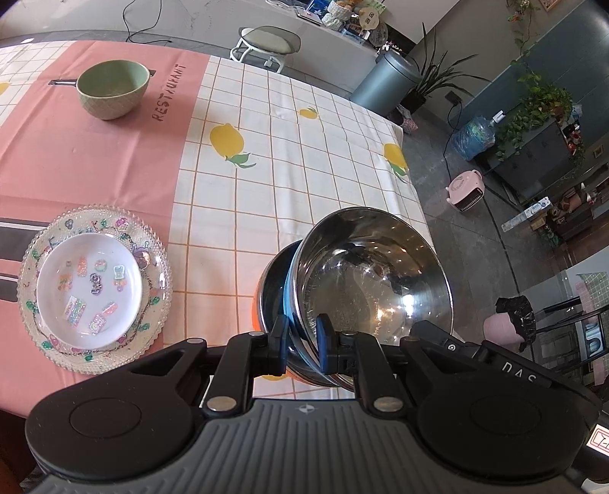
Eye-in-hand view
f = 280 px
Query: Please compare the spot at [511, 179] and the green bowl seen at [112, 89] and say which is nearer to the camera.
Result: the green bowl seen at [112, 89]
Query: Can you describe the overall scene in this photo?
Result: A black gripper reaches over a table covered with a pink and white tablecloth decorated with grid lines and lemons. Dishes and bowls are set out on the table. Behind it are a stool, a bin, potted plants and other items around a grey-floored room.
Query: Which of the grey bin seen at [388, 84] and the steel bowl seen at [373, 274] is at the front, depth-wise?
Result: the steel bowl
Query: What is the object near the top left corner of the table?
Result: A green bowl
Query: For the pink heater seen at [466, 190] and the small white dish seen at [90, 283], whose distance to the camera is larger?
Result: the pink heater
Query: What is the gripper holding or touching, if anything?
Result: The gripper's fingers are at the rim of a shiny metal bowl.
